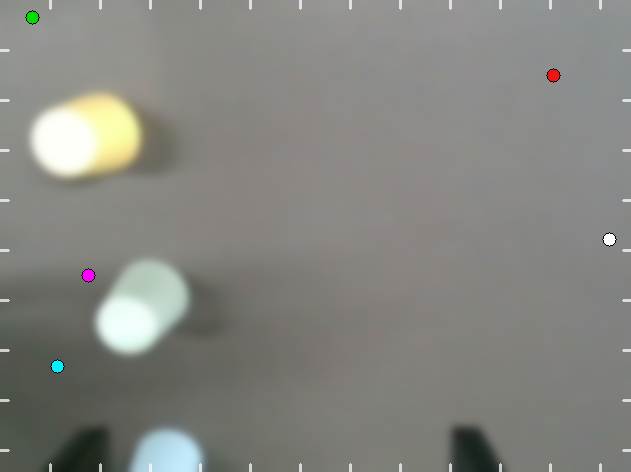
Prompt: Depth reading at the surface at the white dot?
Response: Roughly 58 centimeters from the viewpoint.

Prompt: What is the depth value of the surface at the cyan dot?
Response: I'd say 62 centimeters.

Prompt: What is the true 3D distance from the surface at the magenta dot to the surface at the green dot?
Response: Estimated: 25 centimeters.

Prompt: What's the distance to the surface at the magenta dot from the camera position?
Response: 60 centimeters, roughly.

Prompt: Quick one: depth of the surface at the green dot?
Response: 53 centimeters, roughly.

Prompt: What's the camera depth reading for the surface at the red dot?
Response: Roughly 54 centimeters.

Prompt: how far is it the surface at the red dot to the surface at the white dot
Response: That's roughly 17 centimeters.

